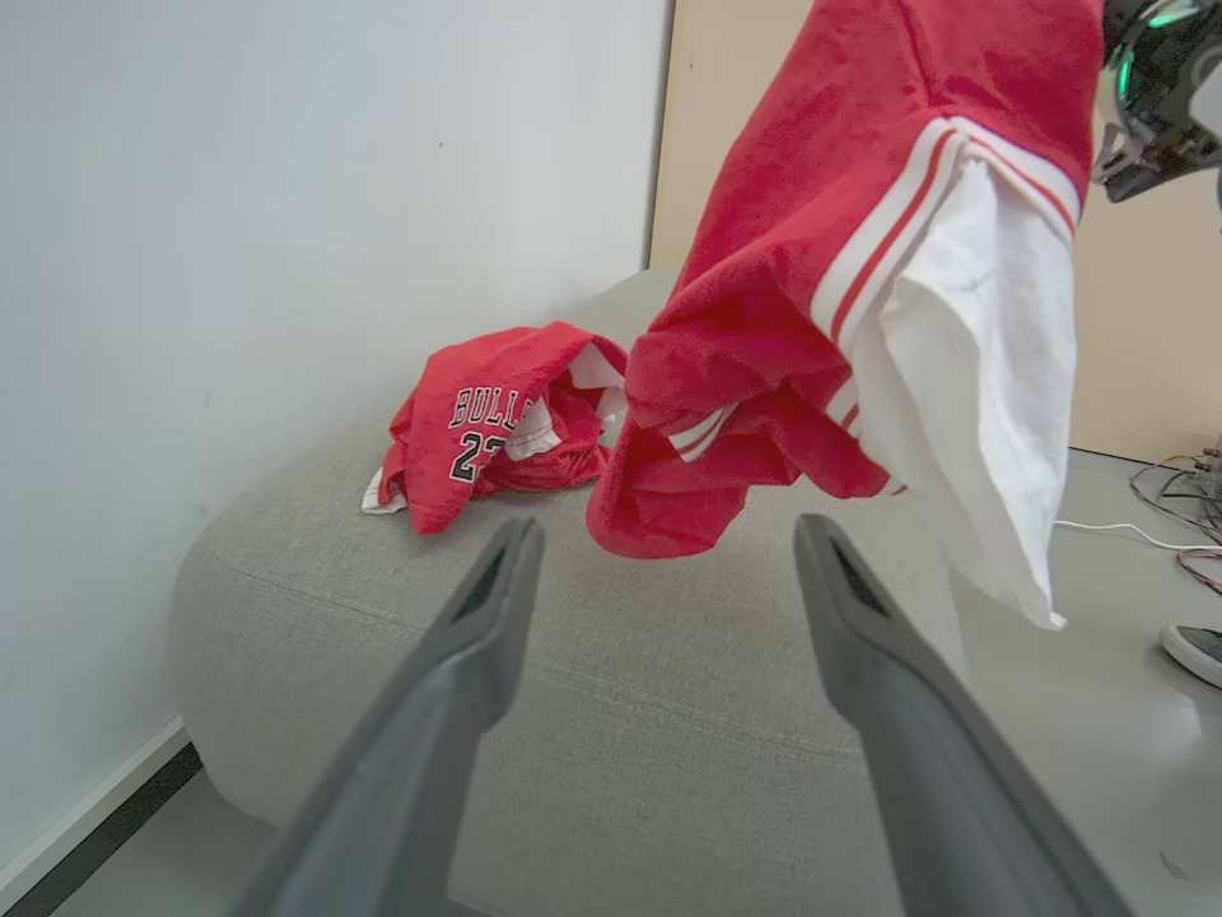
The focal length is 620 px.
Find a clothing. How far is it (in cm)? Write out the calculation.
Location: (495, 424)
Edge pixels: (463, 343), (511, 488)
Span in the image = sqrt((511 - 463)**2 + (488 - 343)**2) = 153 px
True span ~ 10.6 cm
Distance = focal length * true span / span in the image = 620 * 10.6 / 153 = 43.0 cm
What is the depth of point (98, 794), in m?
0.505
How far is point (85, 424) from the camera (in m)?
0.442
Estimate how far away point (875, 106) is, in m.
0.186
